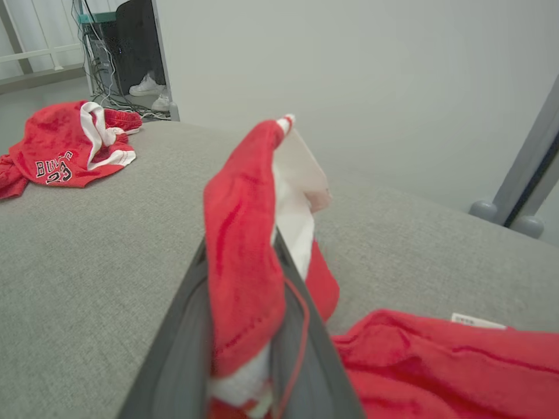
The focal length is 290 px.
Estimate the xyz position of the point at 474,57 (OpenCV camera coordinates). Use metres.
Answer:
(0.299, -0.233, 0.457)

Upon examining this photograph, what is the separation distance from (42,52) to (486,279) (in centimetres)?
322.2

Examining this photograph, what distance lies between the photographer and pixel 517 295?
222 mm

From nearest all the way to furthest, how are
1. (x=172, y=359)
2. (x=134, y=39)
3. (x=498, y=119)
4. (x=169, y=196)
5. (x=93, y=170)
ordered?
1. (x=172, y=359)
2. (x=169, y=196)
3. (x=93, y=170)
4. (x=498, y=119)
5. (x=134, y=39)

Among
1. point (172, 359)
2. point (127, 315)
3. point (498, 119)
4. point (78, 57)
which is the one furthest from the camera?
point (78, 57)

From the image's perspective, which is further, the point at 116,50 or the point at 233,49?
the point at 116,50

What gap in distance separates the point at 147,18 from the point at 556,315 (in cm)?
197.6

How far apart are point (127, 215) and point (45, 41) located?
2.964 metres

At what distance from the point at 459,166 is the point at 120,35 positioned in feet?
6.259

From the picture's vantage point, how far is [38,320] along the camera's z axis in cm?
18.2

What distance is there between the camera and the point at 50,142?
1.155ft

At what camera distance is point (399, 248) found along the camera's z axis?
0.257m

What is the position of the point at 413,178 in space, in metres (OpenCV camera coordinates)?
(0.266, -0.063, 0.601)

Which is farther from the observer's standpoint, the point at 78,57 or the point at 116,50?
the point at 78,57

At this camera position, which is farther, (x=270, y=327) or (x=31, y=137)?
(x=31, y=137)

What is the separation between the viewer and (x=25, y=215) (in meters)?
0.272

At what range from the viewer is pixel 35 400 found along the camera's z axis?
144 millimetres

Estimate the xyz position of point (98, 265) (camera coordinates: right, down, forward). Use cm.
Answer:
(-15.0, 4.7, 22.0)

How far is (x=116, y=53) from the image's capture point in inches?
65.08

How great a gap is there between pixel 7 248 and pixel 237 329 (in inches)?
11.77

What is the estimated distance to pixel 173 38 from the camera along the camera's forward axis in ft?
2.737

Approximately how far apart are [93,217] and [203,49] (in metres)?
0.693

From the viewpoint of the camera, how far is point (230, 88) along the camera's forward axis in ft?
2.589
